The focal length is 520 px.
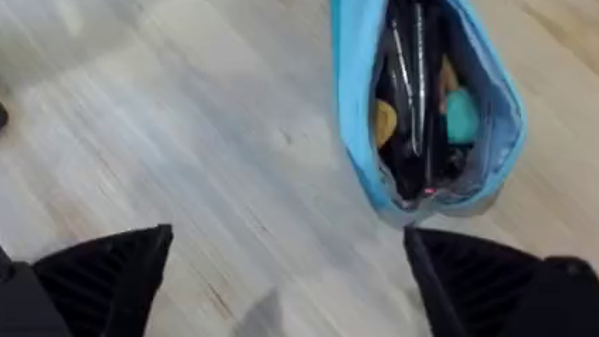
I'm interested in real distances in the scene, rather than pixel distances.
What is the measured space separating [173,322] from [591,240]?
32.0 cm

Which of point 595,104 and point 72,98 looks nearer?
point 595,104

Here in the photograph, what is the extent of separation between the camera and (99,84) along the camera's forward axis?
17.74 inches

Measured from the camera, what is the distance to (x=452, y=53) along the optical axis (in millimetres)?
394

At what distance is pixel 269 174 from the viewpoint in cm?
41.8

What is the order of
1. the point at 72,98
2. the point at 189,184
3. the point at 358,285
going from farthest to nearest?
the point at 72,98
the point at 189,184
the point at 358,285

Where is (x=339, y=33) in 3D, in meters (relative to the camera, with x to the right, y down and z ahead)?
(0.032, -0.109, 0.426)

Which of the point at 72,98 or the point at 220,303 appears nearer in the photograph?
the point at 220,303

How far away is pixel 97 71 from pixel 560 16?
1.279 ft

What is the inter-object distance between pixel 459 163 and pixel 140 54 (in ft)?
0.926

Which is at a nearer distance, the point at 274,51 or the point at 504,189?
the point at 504,189

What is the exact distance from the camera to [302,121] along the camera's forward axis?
427 mm

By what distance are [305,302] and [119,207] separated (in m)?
0.171

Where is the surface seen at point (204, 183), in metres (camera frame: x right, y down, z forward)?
(-0.078, 0.012, 0.421)

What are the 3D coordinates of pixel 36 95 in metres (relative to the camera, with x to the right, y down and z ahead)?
(-0.233, -0.064, 0.454)

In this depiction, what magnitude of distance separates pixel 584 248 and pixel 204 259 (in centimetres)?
28.5

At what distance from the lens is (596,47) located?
420mm

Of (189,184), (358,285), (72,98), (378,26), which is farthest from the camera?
(72,98)

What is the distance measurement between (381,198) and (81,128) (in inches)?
10.59

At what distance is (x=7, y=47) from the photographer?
1.534 ft

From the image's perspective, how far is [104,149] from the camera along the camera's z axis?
0.436 m

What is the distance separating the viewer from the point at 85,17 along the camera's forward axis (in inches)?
18.40

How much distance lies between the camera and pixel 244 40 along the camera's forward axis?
0.448m
